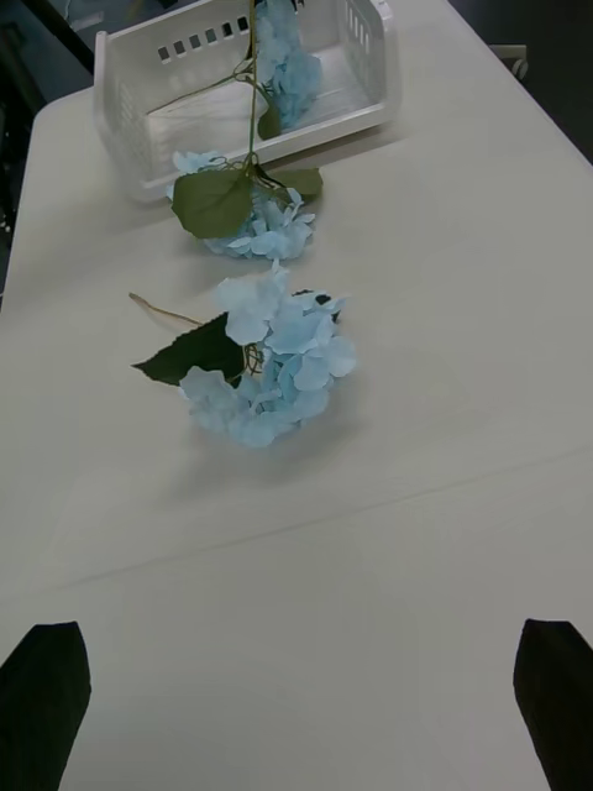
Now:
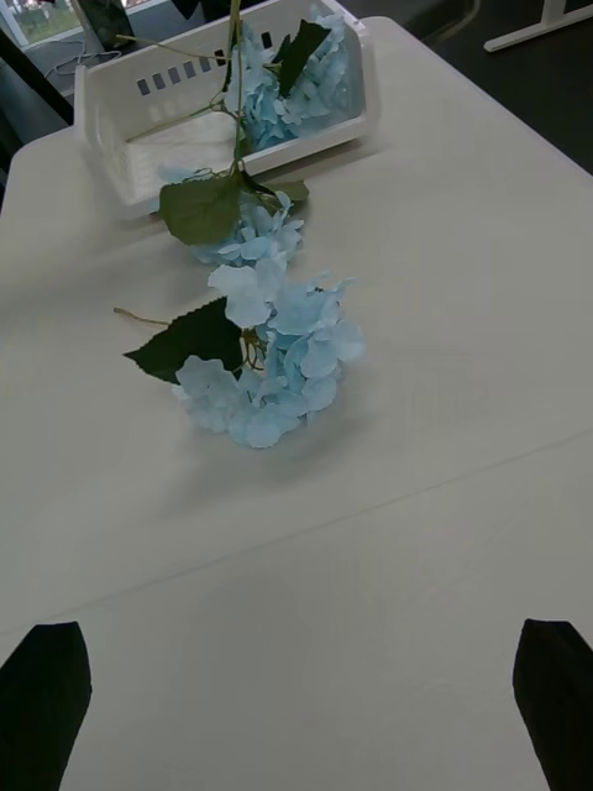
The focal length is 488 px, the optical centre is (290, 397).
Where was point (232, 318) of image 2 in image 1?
[232, 335]
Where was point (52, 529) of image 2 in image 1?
[68, 507]
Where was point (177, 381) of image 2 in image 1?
[180, 386]
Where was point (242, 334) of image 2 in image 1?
[242, 346]
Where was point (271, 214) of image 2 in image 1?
[281, 210]
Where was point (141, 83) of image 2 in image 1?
[162, 51]
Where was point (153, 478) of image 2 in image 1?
[159, 467]
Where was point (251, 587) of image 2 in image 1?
[239, 575]
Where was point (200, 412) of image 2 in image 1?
[202, 413]
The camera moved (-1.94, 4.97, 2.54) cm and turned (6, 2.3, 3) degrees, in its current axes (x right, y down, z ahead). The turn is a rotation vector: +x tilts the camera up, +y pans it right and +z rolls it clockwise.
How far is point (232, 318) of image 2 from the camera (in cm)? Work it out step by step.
In image 1: (232, 335)
Lens distortion: small
With the camera's turn undone = (232, 335) rotated by (-6, -2.3, -3) degrees = (211, 390)
Parallax in y = 390 − 318 = 72 px
Pixels from centre = 390 − 397 = -7 px
Depth = (focal length × move down − pixels from centre × move ahead) ÷ parallax = (488 × 4.97 − (-7) × 2.54) ÷ 72 = (2425.36 − (-17.78)) ÷ 72 = 2443.14 ÷ 72 = 33.9 cm
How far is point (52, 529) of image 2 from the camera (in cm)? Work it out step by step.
In image 1: (68, 507)
Lens distortion: small
With the camera's turn undone = (68, 507) rotated by (-6, -2.3, -3) degrees = (44, 578)
Parallax in y = 578 − 529 = 49 px
Pixels from centre = 578 − 397 = 181 px
Depth = (focal length × move down − pixels from centre × move ahead) ÷ parallax = (488 × 4.97 − 181 × 2.54) ÷ 49 = (2425.36 − 459.74) ÷ 49 = 1965.62 ÷ 49 = 40.1 cm
